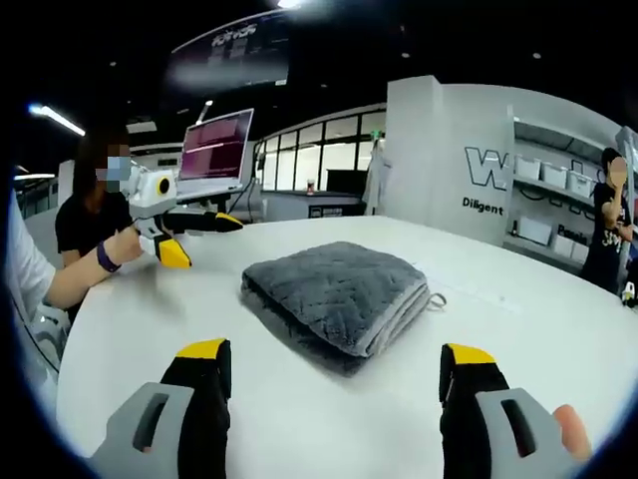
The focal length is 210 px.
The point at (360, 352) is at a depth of 154 millimetres.
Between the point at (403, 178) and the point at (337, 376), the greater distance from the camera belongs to the point at (403, 178).
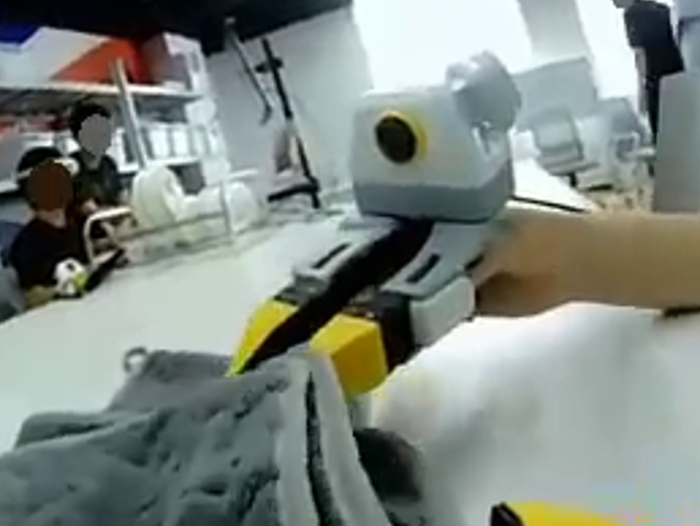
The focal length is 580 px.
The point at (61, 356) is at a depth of 646 millimetres.
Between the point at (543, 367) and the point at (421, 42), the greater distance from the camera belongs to the point at (421, 42).
